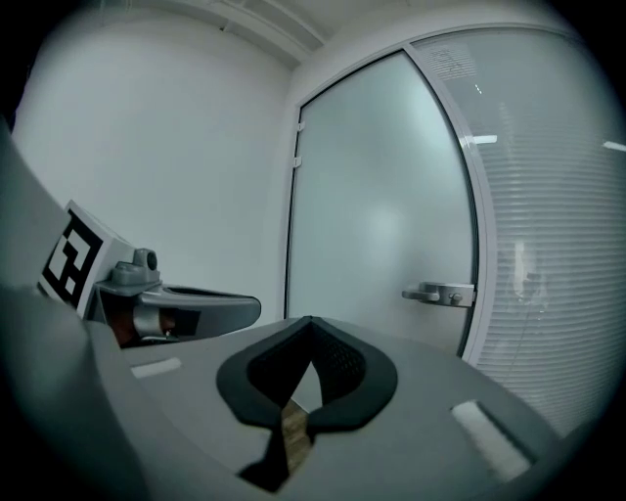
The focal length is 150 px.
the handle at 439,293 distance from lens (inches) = 14.1
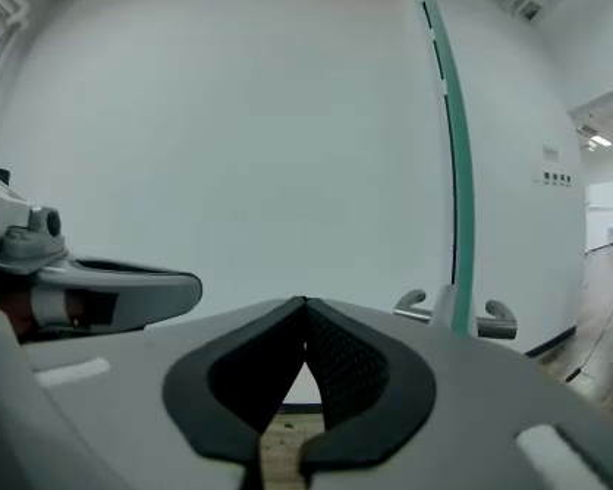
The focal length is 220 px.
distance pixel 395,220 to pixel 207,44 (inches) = 55.0
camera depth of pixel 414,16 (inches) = 29.6
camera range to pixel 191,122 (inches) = 36.0
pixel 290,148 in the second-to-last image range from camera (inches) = 37.2
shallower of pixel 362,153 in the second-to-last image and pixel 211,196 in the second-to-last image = pixel 362,153 in the second-to-last image
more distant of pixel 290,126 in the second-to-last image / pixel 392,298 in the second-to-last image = pixel 290,126 in the second-to-last image
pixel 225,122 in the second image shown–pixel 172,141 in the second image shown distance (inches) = 11.5
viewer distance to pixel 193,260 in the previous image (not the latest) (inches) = 26.7
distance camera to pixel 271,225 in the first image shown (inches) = 36.6
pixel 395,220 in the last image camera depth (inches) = 38.8
